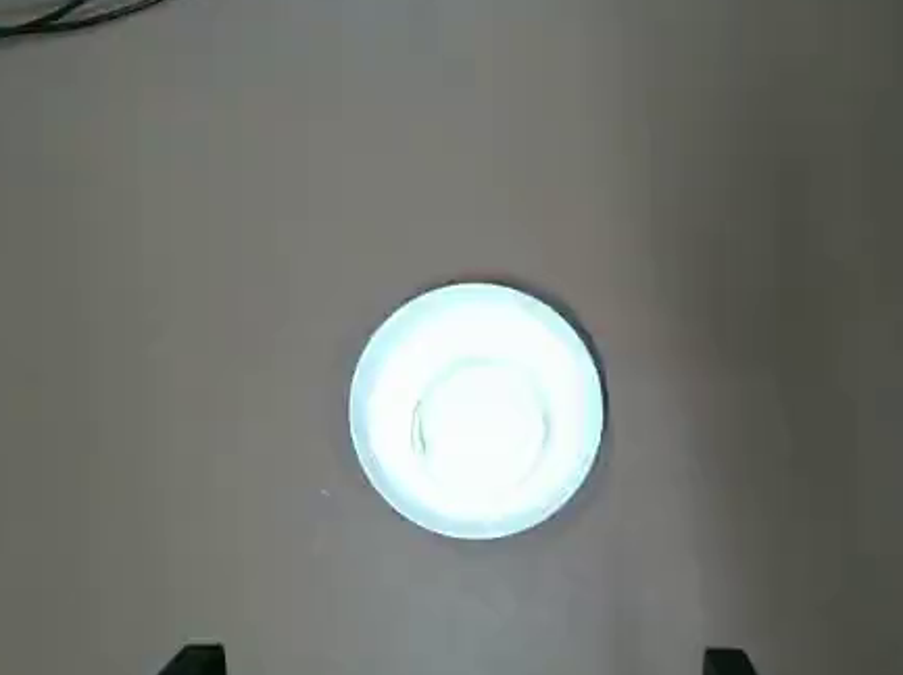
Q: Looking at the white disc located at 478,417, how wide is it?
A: roughly 18.6 cm
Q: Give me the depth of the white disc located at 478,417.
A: Approximately 60.3 cm.
